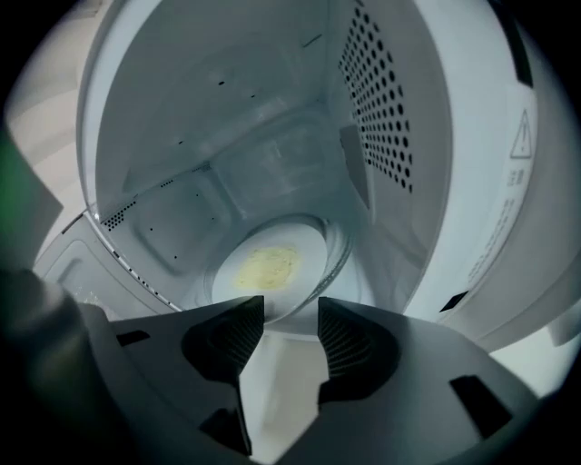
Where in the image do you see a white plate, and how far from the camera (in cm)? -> (292, 243), 18 cm
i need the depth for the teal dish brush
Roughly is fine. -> Not in this picture
